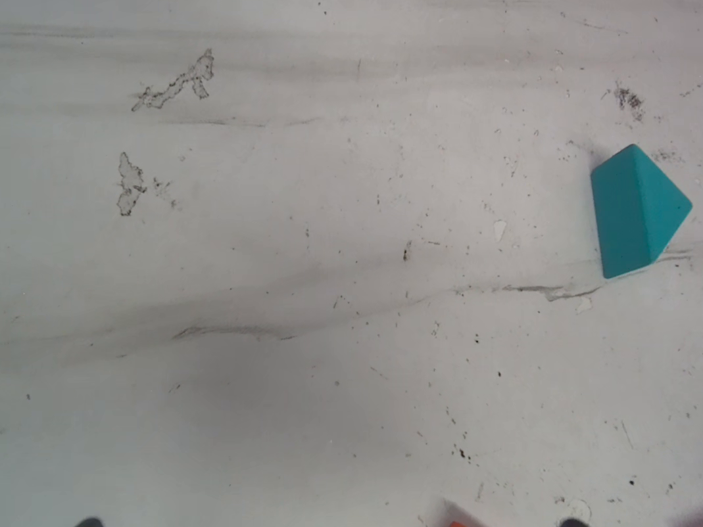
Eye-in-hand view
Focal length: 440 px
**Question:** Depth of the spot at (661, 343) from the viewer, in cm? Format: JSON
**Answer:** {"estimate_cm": 23.3}

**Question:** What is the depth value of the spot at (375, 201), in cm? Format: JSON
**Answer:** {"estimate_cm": 22.1}

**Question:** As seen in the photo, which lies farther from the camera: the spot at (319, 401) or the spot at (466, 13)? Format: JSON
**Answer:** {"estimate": "spot at (466, 13)"}

